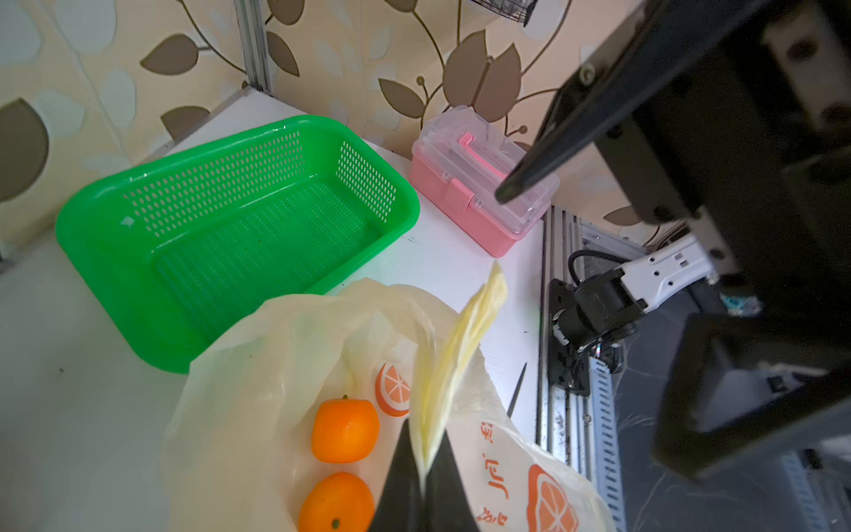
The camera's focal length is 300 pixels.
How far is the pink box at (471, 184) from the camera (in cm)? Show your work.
Actual size ≈ 17.5 cm
Edge pixels: (446, 214), (509, 140)
Size in pixels = √((509 - 446)² + (214 - 140)²) = 97 px
Distance = focal length × actual size / size in pixels = 300 × 17.5 / 97 = 54.1 cm
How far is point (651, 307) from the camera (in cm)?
39.5
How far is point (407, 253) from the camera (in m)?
0.525
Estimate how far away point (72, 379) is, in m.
0.322
